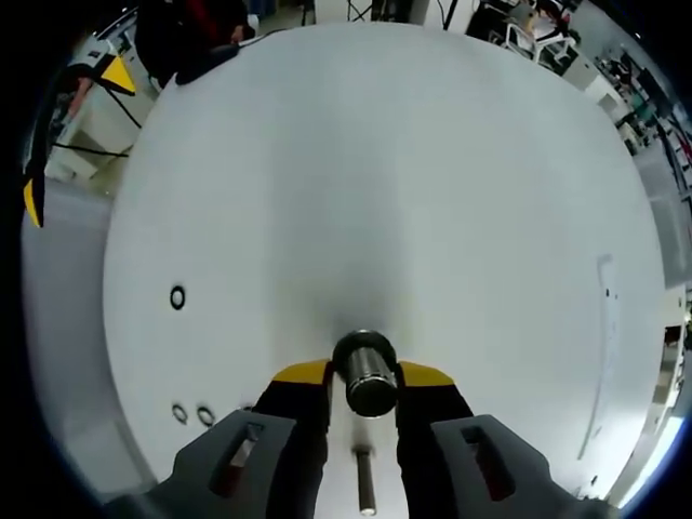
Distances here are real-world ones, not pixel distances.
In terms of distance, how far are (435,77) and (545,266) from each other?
0.228 metres

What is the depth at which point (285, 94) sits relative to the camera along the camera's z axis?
6.90 inches

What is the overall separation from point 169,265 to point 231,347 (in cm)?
9.0

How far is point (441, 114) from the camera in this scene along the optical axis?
0.171 meters

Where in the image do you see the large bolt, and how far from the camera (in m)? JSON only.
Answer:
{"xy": [370, 387], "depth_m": 0.073}

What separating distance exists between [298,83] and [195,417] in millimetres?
327

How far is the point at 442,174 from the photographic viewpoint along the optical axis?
0.158 metres

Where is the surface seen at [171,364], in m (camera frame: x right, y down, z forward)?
(-0.150, 0.082, 0.131)

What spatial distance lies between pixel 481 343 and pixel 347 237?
0.119 m

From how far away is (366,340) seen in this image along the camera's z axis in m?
0.125

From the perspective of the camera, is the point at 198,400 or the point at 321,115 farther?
the point at 321,115

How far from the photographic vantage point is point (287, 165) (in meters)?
0.159

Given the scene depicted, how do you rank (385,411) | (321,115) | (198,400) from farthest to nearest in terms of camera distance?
(321,115) > (198,400) > (385,411)

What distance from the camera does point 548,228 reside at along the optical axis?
0.500 feet

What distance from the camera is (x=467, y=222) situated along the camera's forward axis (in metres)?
0.152

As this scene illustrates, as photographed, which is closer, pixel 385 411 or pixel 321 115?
pixel 385 411

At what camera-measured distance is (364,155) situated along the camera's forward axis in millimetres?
161

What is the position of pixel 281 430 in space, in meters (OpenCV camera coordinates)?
(-0.021, 0.049, 0.053)
